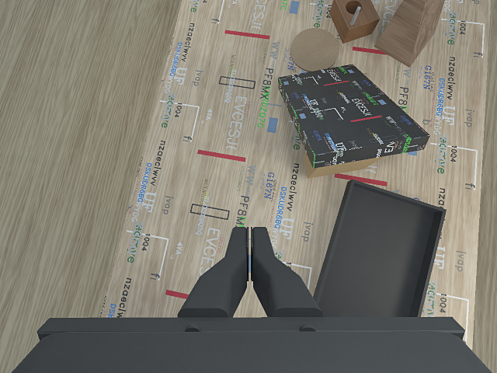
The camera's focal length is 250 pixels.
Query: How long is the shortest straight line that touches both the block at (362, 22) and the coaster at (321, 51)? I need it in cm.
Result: 1.1
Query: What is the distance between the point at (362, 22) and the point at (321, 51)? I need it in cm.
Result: 8.6
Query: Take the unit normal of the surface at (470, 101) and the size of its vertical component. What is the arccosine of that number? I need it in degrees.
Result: 0
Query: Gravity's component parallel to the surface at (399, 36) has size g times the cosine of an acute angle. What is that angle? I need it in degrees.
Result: 0
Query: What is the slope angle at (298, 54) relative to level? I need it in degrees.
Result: 0
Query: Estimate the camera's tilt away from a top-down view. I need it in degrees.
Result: 9
